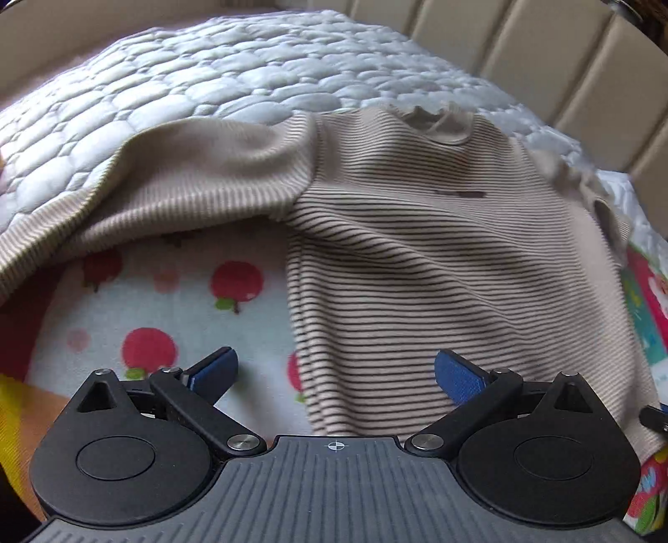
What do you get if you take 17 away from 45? You get 28.
As seen in the photo, which lies farther from the camera: point (304, 142) or point (413, 333)? point (304, 142)
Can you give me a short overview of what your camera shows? A striped long-sleeved top is laid out on a bed, with one sleeve stretched out to the left. Under it are a colorful fabric with a fruit print and a white quilted surface, and a padded cream panel stands behind. The dark jaws of my gripper are at the bottom of the view.
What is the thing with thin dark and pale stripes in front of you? It is a long-sleeved top.
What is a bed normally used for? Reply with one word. Sleeping
